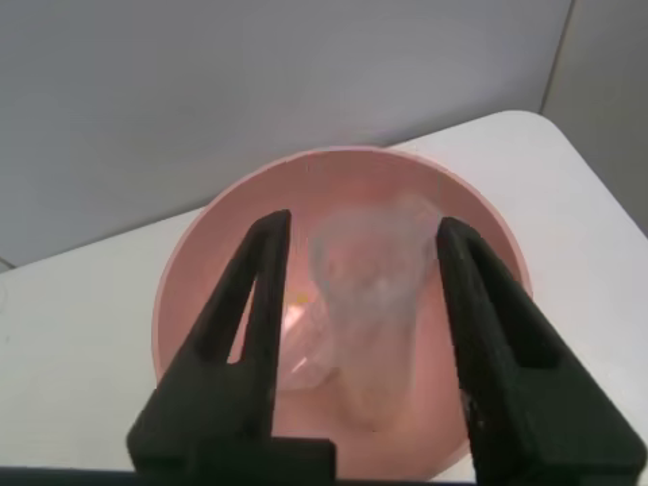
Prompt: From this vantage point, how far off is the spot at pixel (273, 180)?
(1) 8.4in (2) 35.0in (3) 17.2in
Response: (1)

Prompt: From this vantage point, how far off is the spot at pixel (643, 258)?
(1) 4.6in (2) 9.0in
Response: (2)

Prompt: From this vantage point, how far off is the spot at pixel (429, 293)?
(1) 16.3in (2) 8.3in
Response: (2)

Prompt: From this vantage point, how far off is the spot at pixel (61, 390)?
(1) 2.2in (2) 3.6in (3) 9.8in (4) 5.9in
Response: (3)

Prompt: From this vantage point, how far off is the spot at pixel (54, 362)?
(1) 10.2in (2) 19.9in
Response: (1)

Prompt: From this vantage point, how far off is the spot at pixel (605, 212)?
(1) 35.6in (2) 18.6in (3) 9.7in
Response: (3)

